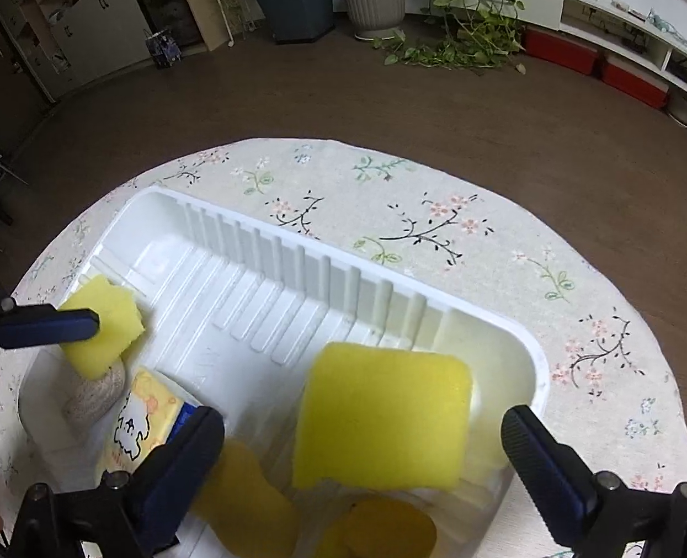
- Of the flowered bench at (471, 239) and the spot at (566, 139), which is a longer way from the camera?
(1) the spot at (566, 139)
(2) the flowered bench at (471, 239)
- (1)
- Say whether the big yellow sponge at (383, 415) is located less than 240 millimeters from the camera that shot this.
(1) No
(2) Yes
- (2)
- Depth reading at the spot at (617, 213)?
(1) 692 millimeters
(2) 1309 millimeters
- (1)
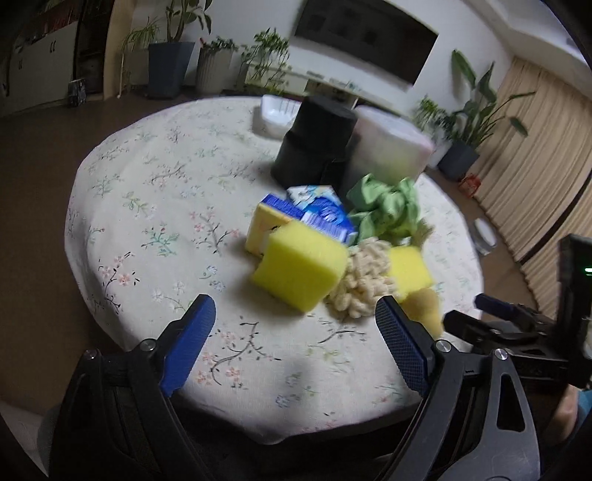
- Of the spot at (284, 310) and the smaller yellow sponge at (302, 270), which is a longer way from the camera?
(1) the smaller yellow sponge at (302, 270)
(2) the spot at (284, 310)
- (2)
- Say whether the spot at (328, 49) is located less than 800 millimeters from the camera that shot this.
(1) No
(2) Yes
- (1)
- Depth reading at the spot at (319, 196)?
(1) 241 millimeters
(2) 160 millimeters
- (1)
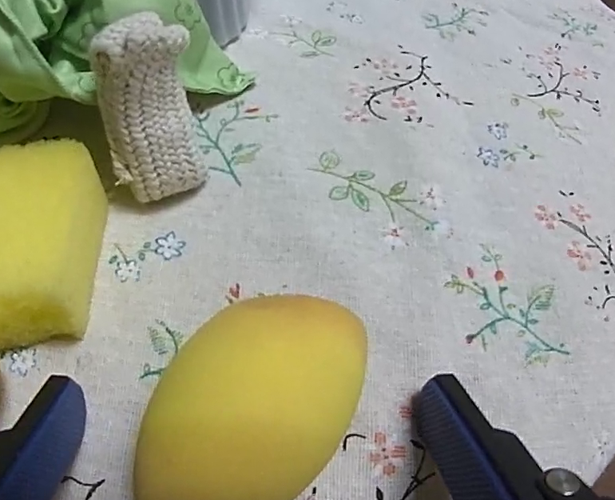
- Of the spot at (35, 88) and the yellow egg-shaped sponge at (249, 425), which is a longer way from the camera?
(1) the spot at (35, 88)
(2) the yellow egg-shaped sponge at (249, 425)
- (1)
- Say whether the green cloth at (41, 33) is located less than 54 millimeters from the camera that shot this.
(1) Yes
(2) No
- (2)
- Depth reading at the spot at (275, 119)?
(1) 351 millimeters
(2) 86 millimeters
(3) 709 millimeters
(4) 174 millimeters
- (4)
